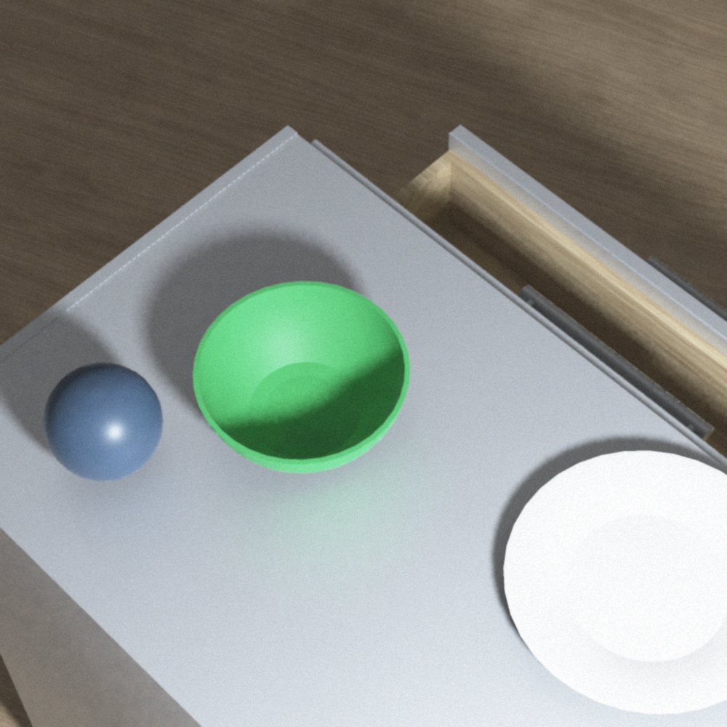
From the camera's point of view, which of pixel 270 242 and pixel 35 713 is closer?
pixel 270 242

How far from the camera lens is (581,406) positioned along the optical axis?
112.0 cm

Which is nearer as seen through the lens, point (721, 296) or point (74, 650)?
point (74, 650)

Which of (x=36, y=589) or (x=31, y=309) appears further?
(x=31, y=309)

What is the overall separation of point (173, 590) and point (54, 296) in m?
0.81

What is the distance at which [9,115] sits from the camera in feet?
6.41

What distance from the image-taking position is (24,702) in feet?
4.78

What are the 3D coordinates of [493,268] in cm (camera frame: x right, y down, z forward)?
(9.8, -7.1, 143.1)

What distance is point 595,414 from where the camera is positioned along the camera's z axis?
1.12 meters

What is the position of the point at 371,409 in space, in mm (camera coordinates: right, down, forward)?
(4, 27, 1110)

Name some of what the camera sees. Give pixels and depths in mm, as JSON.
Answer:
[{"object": "ball", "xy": [102, 422], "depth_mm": 1048}, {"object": "plate", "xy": [627, 580], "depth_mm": 1053}]

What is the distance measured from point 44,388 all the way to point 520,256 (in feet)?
1.38

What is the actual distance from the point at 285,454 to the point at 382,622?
0.12m

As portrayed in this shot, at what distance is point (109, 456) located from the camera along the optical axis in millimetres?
1054

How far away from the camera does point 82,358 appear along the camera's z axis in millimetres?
1146

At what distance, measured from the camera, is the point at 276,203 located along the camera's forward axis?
1.21 m

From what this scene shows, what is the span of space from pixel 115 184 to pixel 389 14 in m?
0.35

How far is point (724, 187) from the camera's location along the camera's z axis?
6.178ft
